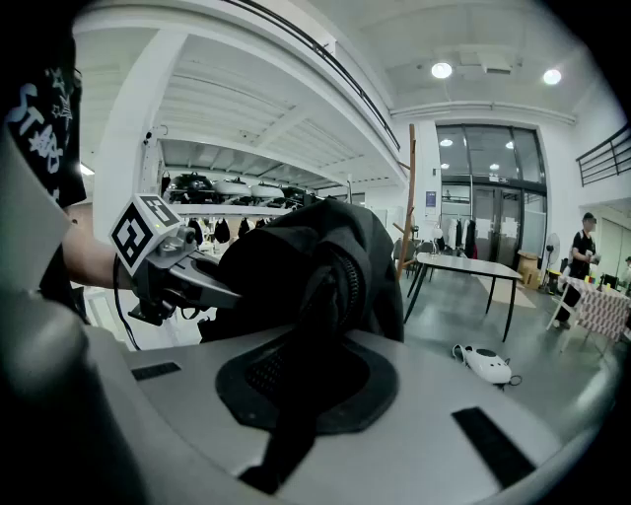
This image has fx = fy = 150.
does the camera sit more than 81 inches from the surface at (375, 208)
yep
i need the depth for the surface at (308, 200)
It's about 1.337 meters away.
